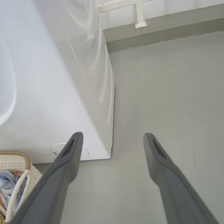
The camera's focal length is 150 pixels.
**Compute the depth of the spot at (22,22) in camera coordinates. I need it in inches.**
Approx. 7.4 inches

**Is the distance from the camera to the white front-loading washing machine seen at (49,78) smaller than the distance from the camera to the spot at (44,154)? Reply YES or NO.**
YES

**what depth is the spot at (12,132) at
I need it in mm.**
Approx. 354 millimetres

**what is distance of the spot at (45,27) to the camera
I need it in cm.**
Approx. 19.4 centimetres

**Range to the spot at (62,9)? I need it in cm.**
Approx. 24.4 centimetres

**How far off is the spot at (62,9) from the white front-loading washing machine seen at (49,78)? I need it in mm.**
Approx. 116 millimetres

